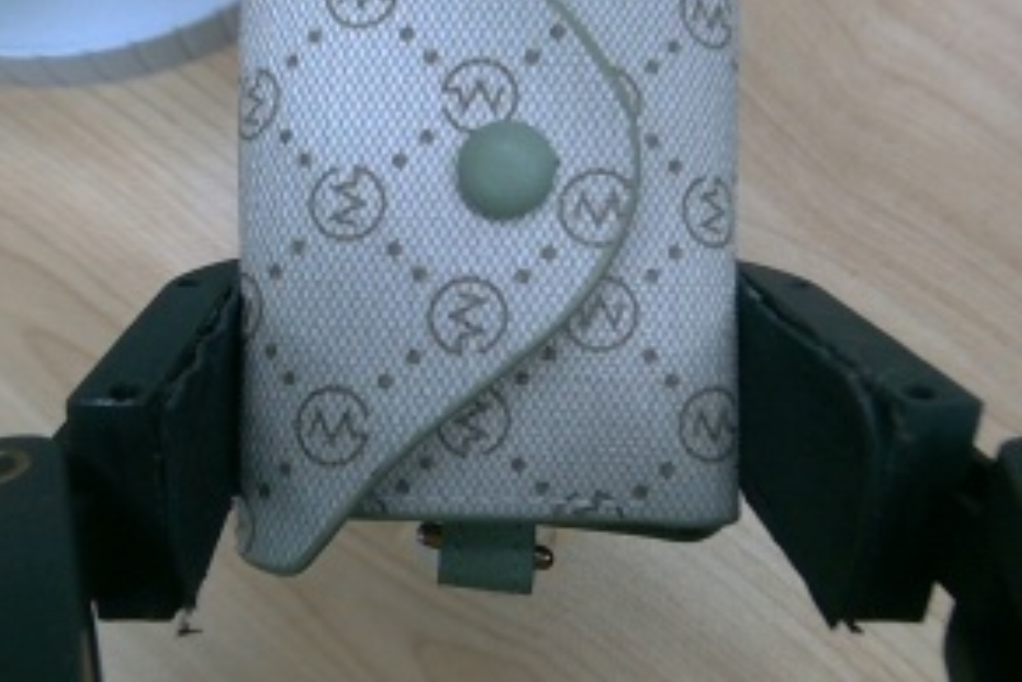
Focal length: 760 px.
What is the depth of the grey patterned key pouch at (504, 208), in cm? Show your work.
Actual span ≈ 5.0 cm
Edges: (243, 208), (733, 208)
Span in the image = 733 - 243 = 490 px
Depth = focal length · actual span / span in the image = 760 · 5.0 / 490 = 7.8 cm
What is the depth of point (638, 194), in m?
0.075
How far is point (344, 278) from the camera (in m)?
0.073
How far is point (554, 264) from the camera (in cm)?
7.3
